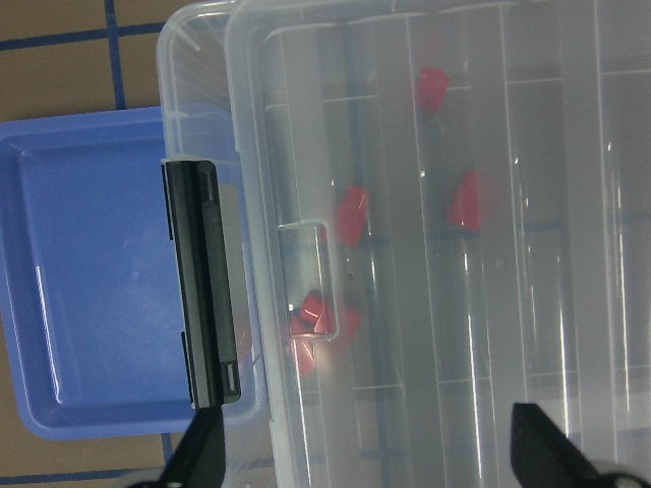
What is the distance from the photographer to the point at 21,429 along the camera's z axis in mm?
522

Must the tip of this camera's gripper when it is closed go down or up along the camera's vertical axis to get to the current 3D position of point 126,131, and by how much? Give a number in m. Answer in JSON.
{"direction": "up", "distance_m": 0.170}

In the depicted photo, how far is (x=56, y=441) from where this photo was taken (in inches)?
20.59

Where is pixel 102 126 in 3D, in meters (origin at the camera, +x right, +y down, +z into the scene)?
(-0.224, -0.115, 0.463)

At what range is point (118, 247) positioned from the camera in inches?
19.57

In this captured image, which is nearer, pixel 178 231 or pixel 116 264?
pixel 178 231

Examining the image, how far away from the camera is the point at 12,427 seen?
0.52 metres

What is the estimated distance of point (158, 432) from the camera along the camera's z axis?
1.647 ft

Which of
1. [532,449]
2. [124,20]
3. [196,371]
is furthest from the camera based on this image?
[124,20]

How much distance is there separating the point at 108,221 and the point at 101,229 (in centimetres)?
1.2

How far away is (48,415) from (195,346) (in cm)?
32.9

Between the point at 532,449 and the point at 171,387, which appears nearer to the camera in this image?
the point at 532,449

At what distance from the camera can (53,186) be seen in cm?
49.3

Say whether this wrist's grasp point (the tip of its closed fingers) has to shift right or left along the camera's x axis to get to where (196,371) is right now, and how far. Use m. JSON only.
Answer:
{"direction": "left", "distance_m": 0.096}

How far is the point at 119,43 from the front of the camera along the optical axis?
1.552ft

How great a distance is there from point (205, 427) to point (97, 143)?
0.44m

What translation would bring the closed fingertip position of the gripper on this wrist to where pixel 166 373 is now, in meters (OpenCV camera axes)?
(-0.189, 0.083, 0.349)

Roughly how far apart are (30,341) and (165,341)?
143 mm

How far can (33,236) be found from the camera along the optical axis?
499 mm

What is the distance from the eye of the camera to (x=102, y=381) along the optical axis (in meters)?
0.52

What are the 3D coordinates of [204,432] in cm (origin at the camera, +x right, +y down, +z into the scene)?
(-3.4, 5.2, 12.8)

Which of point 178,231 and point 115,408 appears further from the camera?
point 115,408

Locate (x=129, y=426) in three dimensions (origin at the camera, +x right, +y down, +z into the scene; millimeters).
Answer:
(-214, 196, 502)

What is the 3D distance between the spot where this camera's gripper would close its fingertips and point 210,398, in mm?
168

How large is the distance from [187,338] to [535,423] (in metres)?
0.23

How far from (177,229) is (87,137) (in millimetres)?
250

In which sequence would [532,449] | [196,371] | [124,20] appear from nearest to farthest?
1. [532,449]
2. [196,371]
3. [124,20]
